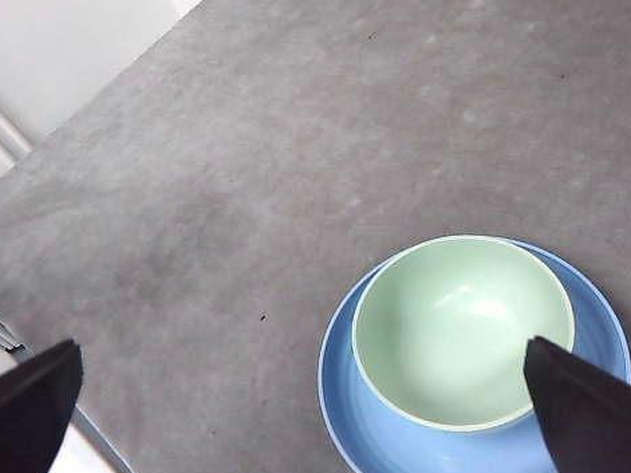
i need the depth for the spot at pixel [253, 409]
46.1 centimeters
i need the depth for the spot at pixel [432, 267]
43.6 centimeters
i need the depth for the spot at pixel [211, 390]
48.2 centimeters
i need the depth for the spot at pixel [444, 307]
44.9 centimeters
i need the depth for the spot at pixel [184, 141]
69.3 centimeters
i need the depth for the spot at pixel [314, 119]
64.0 centimeters
